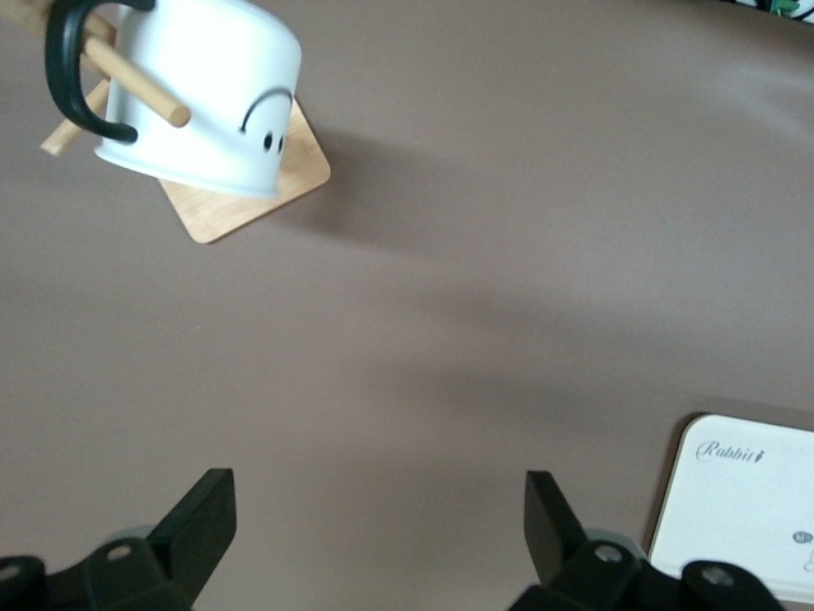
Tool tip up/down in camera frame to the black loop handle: up
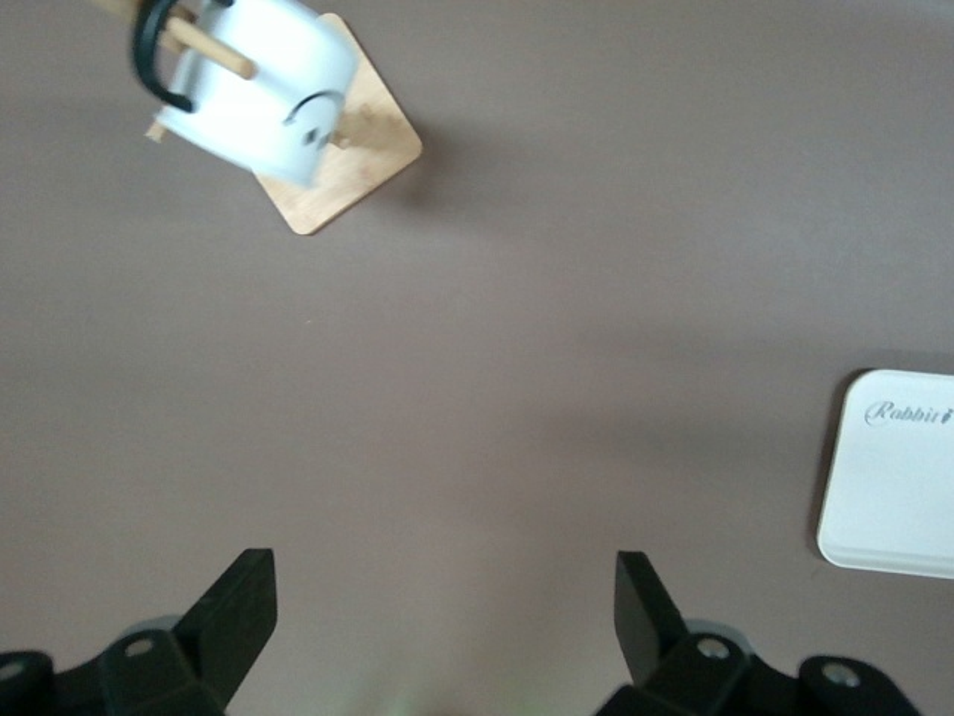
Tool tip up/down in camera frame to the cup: up
